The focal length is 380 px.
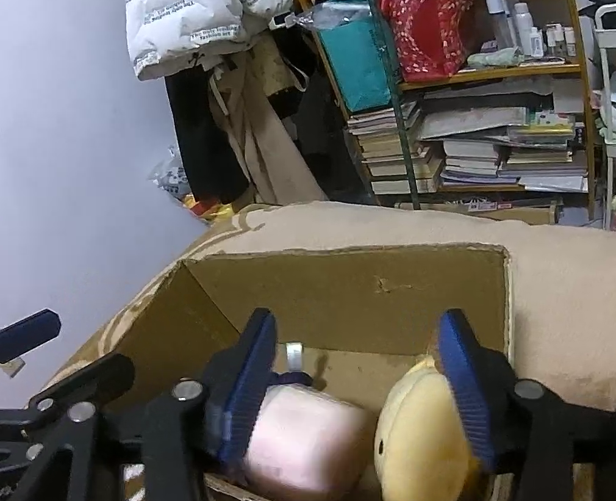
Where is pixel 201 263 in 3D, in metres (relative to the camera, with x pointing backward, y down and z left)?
(-0.287, 0.011, 0.084)

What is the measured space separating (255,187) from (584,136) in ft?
3.233

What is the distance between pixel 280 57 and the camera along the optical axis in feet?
3.378

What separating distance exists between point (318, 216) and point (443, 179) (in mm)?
630

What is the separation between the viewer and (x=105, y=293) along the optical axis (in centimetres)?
118.1

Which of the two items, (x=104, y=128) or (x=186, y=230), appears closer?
(x=104, y=128)

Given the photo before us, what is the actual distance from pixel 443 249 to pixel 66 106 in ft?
4.133

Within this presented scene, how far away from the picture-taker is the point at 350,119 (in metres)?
1.007

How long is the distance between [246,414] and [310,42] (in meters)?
1.229

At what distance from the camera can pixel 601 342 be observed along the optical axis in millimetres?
204

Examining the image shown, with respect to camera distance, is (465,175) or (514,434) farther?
(465,175)

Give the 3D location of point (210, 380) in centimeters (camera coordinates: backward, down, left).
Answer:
(-8.9, 3.3, 2.5)

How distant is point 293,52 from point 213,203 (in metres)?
0.549

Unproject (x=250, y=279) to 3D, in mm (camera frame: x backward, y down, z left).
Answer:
(-276, 21, 43)

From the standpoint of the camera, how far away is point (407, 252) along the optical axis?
20.3 centimetres

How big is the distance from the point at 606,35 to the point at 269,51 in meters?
0.896

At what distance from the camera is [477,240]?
358mm

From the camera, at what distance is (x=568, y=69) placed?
1.996 feet

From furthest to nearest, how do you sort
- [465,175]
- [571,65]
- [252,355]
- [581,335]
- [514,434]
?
[465,175] → [571,65] → [581,335] → [252,355] → [514,434]

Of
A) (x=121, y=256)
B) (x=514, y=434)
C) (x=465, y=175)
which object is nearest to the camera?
(x=514, y=434)

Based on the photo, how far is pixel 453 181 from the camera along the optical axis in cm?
98.9

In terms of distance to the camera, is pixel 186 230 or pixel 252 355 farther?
pixel 186 230

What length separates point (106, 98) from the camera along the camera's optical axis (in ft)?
3.492
